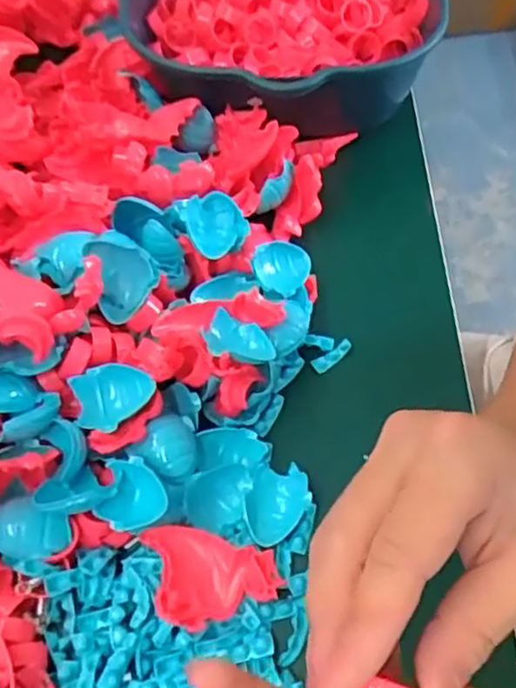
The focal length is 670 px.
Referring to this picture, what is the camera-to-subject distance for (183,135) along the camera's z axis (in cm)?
49.4

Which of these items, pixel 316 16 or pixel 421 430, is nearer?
pixel 421 430

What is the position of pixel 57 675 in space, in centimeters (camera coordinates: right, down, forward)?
(-10.1, 17.2, 36.3)

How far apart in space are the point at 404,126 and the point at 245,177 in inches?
6.29

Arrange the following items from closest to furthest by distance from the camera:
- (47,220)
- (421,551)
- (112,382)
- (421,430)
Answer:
(421,551) < (421,430) < (112,382) < (47,220)

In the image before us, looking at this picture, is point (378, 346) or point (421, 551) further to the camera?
point (378, 346)

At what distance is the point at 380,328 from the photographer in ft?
1.653

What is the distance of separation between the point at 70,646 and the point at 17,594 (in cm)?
4.0

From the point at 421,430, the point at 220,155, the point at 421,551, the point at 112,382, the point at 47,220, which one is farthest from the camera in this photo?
the point at 220,155

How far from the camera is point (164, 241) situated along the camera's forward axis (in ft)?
1.493

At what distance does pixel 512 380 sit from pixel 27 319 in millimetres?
253

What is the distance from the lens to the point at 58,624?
0.384 m

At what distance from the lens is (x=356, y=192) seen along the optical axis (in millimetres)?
556

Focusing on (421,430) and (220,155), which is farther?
(220,155)

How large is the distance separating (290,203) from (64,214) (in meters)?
0.161

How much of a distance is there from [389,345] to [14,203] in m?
0.269

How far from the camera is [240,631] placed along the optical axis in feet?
1.188

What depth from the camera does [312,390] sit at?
0.450 metres

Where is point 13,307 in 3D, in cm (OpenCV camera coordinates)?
(-12.8, -2.0, 38.2)

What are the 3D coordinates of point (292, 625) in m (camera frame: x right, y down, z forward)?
(0.020, 0.156, 0.369)

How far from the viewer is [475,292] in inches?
52.66

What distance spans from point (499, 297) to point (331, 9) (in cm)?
93.3

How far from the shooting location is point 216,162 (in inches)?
20.26
